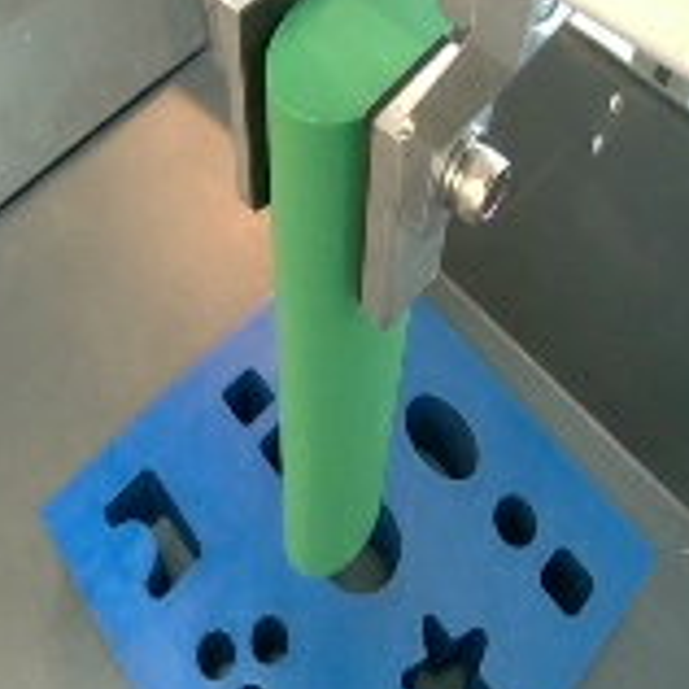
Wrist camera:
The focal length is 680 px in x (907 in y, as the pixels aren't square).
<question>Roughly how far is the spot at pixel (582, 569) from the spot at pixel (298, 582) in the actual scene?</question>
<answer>About 0.15 m apart.</answer>
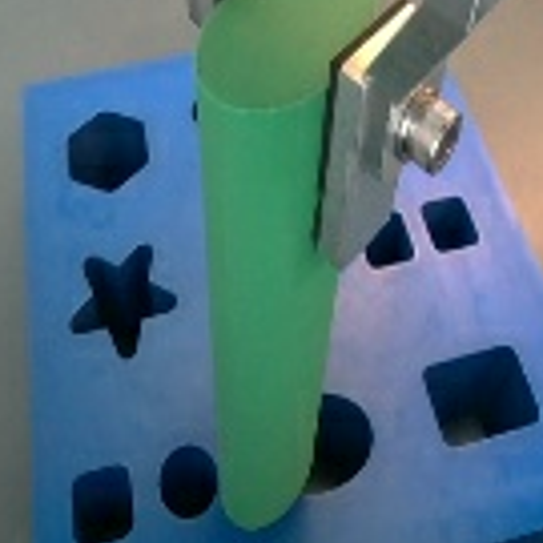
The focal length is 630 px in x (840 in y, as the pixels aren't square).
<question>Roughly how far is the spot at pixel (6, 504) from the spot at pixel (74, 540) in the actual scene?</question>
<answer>About 0.07 m apart.</answer>
